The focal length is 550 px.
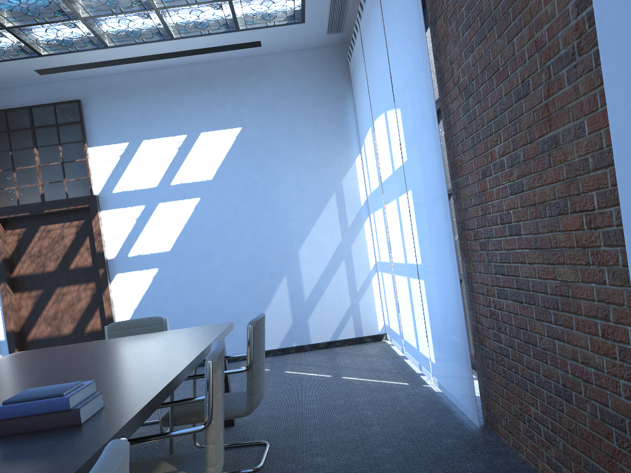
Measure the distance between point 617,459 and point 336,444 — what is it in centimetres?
196

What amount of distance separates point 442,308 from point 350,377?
1799 millimetres

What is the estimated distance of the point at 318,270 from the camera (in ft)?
23.9

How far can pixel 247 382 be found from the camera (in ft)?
10.9

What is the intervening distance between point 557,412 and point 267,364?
4.69m

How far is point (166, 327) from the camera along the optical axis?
4800mm

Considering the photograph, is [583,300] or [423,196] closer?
[583,300]

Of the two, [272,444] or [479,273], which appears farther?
[272,444]

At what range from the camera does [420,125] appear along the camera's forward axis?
12.8 ft

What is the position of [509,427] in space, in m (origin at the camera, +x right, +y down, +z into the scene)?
(1.11, 0.97, 3.13)

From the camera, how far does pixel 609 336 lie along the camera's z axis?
1935 mm

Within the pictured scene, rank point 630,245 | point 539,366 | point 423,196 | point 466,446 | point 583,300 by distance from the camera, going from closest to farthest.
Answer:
point 630,245 → point 583,300 → point 539,366 → point 466,446 → point 423,196

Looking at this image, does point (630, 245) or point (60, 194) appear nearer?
point (630, 245)

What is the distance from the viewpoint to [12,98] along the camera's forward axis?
7187 millimetres

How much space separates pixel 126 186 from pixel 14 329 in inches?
93.1

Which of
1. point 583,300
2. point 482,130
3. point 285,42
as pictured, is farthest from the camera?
point 285,42

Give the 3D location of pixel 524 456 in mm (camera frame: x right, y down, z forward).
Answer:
(1129, 1071, 2946)

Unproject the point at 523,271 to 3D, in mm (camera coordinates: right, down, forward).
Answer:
(996, 62, 2615)

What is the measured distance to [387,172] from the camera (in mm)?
5456

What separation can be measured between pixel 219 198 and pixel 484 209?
188 inches

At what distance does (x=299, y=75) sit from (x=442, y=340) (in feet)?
14.9

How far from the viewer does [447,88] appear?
11.1 feet

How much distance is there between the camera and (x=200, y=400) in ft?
8.90
